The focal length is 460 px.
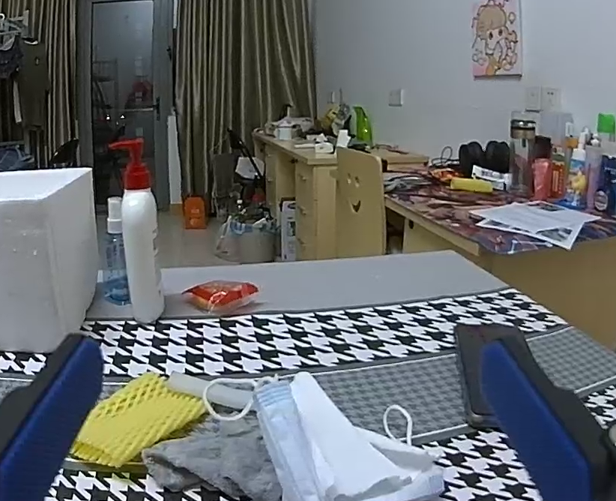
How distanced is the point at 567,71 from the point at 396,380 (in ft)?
4.003

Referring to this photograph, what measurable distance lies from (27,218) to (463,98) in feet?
5.737

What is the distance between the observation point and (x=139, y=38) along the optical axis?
11.702 ft

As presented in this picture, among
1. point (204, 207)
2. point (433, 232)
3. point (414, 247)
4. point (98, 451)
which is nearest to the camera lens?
point (98, 451)

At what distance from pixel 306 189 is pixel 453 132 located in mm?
709

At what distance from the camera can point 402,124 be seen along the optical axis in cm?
232.5

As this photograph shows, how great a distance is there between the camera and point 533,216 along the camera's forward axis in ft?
3.173

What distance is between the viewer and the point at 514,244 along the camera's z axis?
2.574 feet

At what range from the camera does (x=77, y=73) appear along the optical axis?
344.1cm

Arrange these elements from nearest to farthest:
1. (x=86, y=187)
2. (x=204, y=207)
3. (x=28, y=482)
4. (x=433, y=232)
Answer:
(x=28, y=482) < (x=86, y=187) < (x=433, y=232) < (x=204, y=207)

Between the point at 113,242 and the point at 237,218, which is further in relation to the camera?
the point at 237,218

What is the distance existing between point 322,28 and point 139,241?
11.547ft

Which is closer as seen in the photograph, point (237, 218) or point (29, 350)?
point (29, 350)

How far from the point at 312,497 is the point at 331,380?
182mm

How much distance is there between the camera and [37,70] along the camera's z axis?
3.024 m

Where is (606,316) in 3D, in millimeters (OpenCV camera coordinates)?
(760, 186, 986)

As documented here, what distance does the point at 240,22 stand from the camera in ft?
11.709

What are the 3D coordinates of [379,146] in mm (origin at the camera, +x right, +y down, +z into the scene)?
(412, -587, 2559)

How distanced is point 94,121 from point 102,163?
0.396 meters

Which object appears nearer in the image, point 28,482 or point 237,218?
point 28,482

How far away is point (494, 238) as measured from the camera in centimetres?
81.6

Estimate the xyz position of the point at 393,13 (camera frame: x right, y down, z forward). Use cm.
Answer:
(47.9, -127.4, 222.6)

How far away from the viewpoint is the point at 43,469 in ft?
0.241
